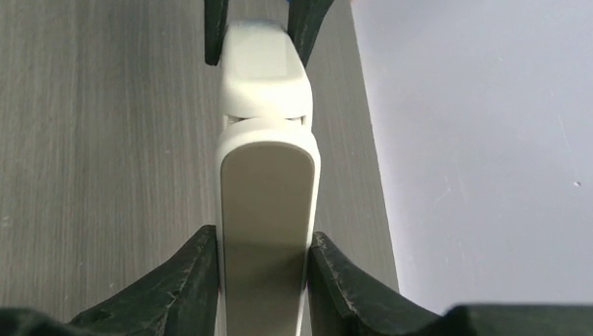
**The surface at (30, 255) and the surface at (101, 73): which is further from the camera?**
the surface at (101, 73)

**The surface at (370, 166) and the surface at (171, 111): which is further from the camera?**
the surface at (370, 166)

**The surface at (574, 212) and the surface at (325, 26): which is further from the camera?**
the surface at (325, 26)

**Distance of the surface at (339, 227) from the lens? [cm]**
about 47.2 centimeters

